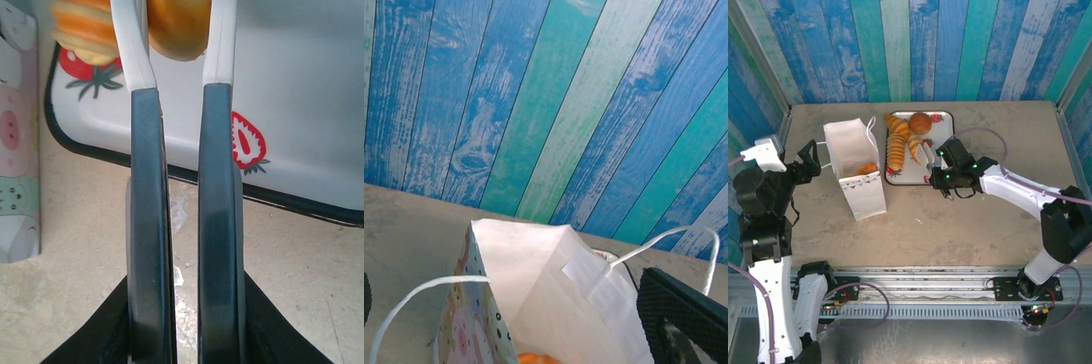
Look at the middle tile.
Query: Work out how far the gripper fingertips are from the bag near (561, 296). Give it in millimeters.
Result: 272 millimeters
